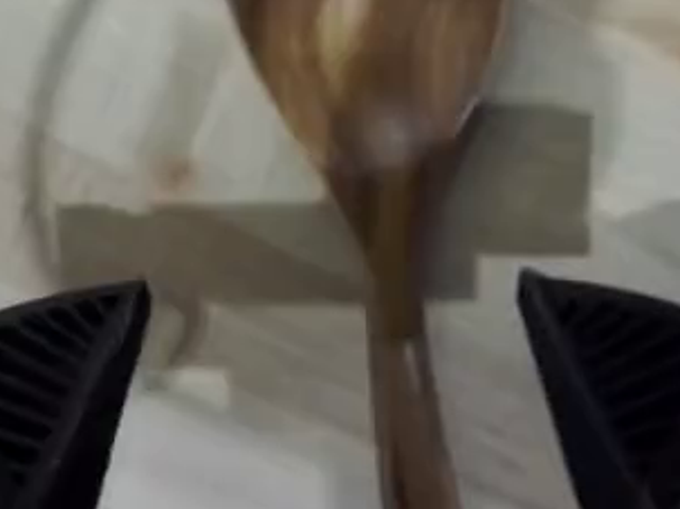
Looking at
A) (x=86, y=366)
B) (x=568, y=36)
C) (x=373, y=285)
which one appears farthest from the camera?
(x=373, y=285)

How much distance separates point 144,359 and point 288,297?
0.05m

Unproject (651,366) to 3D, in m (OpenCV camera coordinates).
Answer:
(0.059, 0.021, 0.159)

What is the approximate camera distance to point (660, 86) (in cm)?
21.4

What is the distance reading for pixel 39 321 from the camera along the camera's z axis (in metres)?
0.17

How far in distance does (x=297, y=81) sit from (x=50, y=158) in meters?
0.07

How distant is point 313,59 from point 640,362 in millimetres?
103

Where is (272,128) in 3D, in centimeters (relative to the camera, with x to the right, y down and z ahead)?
(-1.8, -3.4, 22.0)

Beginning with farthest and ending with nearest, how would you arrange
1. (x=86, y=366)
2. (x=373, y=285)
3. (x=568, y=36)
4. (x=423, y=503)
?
(x=423, y=503)
(x=373, y=285)
(x=568, y=36)
(x=86, y=366)

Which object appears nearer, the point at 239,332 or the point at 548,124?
the point at 548,124

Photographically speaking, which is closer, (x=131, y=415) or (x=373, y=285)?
(x=373, y=285)

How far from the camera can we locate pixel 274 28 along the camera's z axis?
0.649 feet

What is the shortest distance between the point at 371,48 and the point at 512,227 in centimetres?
6.6

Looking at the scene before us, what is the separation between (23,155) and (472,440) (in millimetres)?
156

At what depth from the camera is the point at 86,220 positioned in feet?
0.76

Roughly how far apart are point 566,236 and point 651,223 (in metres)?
0.02

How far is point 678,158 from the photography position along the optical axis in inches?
8.70

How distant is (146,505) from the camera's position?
265 millimetres

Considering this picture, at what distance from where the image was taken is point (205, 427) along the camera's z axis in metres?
0.25

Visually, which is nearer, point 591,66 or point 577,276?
point 591,66

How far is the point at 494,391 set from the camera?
248 mm

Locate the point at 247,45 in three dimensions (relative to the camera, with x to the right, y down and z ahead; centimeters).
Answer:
(-2.3, -5.1, 19.8)

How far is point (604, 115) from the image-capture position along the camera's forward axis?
217 millimetres
